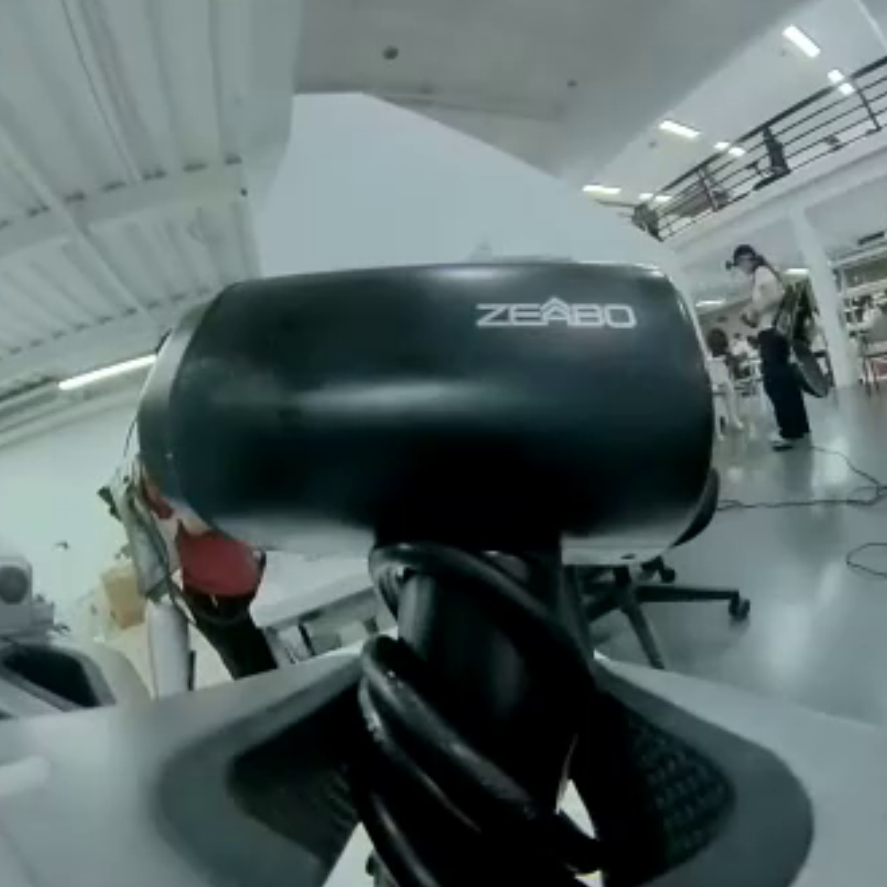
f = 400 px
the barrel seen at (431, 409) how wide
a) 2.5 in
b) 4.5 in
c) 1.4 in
a) 2.5 in
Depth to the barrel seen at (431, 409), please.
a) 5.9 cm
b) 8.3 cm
b) 8.3 cm
